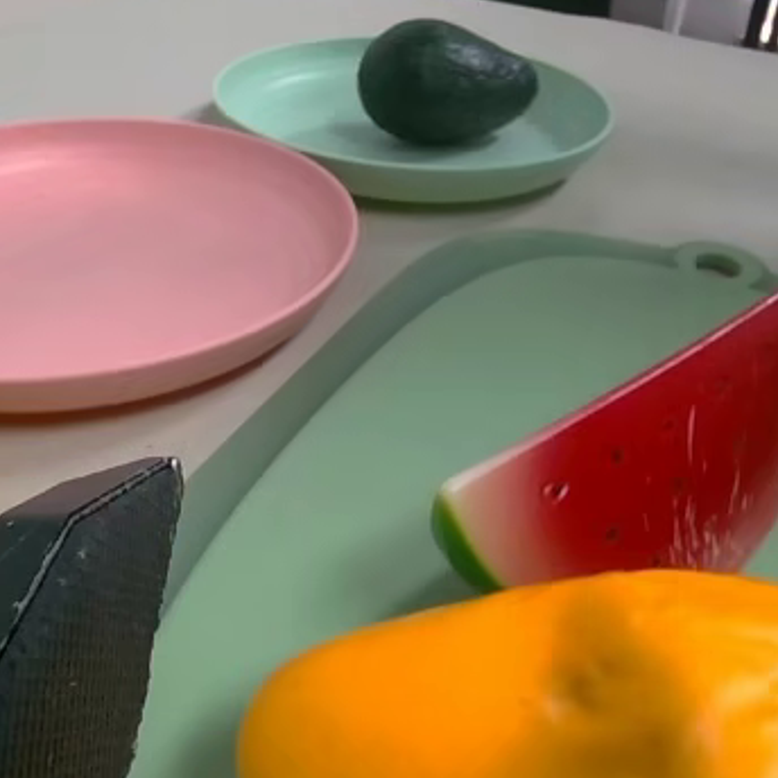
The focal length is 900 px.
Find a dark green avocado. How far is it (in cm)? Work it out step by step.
Position in the image: (448, 82)
Endpoints: (362, 53), (509, 123)
Size in the image = √((509 − 362)² + (123 − 53)²) = 163 px
Real size ≈ 7.3 cm
Depth = focal length × real size ÷ size in the image = 900 × 7.3 ÷ 163 = 40.3 cm
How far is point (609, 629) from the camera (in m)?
0.12
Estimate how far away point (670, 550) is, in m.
0.17
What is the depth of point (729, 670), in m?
0.12
